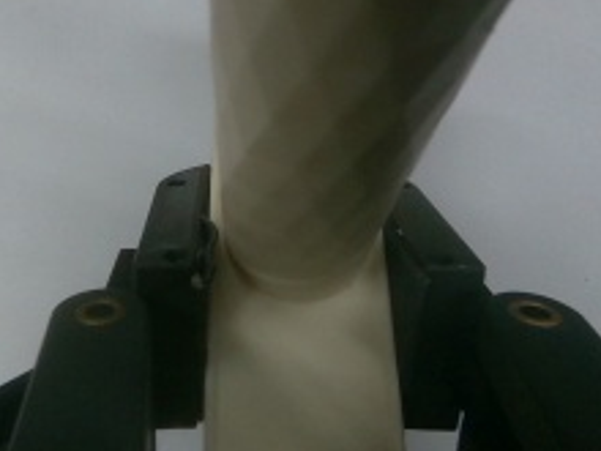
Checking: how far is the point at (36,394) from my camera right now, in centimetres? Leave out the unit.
5.8
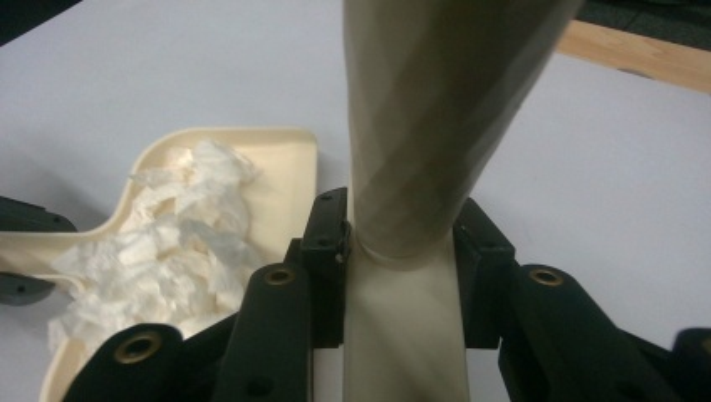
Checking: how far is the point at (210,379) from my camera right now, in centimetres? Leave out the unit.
6.4
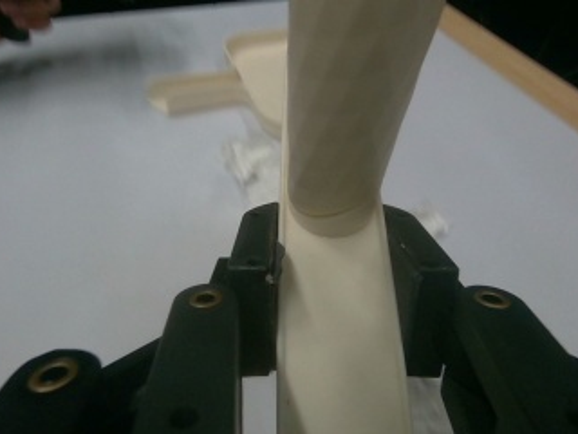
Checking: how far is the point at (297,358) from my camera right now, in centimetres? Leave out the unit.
7.6
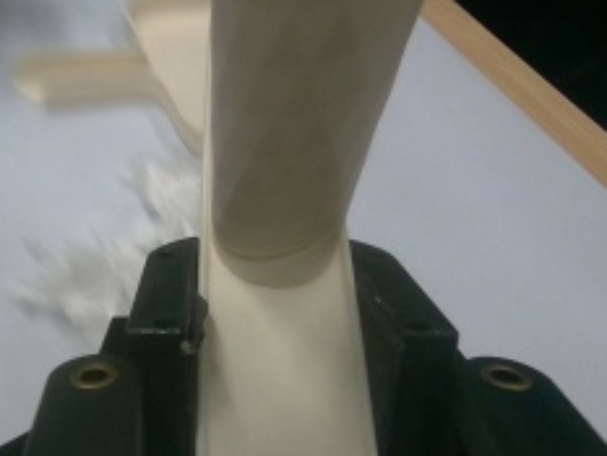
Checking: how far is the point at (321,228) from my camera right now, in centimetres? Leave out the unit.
9.1
